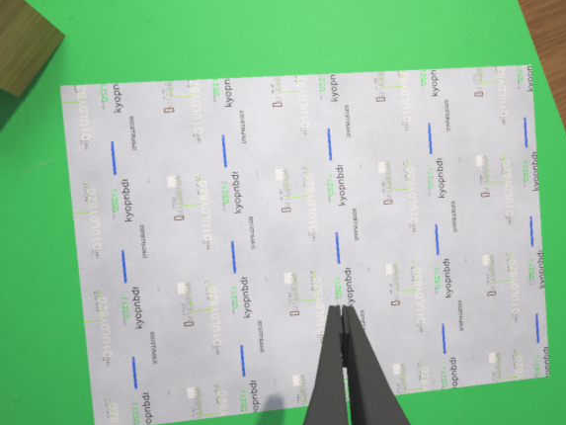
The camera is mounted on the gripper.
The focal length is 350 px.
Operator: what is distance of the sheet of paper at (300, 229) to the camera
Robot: The camera is 8.6 in from the sheet of paper at (300, 229).
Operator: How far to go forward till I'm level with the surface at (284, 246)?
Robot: 3.7 in along the approach axis.
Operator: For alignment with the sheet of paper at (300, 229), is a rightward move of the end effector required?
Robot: No
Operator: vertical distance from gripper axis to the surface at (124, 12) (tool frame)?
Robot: About 4.7 in up.
